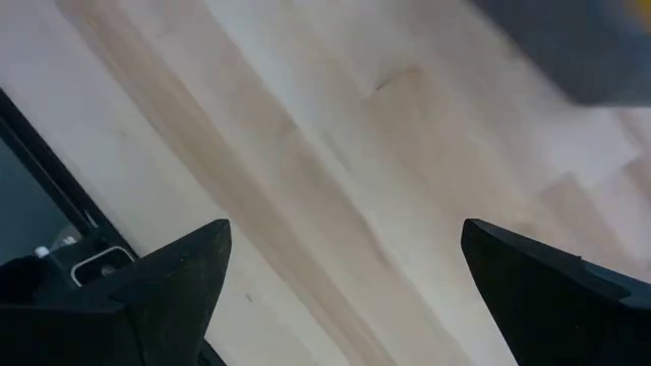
Query: What depth would a depth sensor at the camera report for point (x=166, y=188) (cm)? Digits only.
Result: 22.5
Query: What's the depth to point (x=77, y=255) (cm)? Digits only.
Result: 19.2
Query: From this vantage point, how far off is point (x=19, y=204) (cm)? Digits only.
Result: 22.3
Query: Please report the distance between the lens and point (x=429, y=336). (in cm) Digits only.
Result: 23.6
